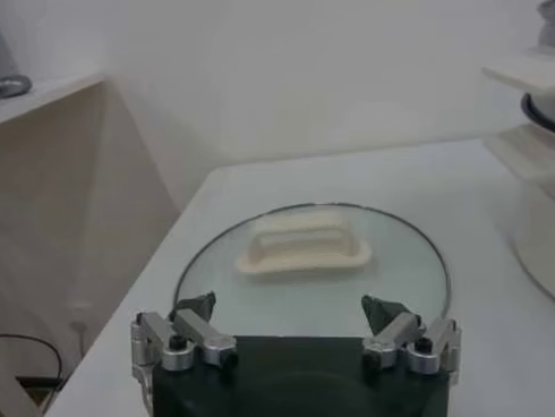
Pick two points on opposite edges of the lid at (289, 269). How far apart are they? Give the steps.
Real span ~ 28.6 cm
Endpoints: (186, 269), (446, 269)
Apparent span = 446 - 186 = 260 px
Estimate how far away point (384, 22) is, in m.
0.565
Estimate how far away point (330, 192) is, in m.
0.541
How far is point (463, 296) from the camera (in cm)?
33.6
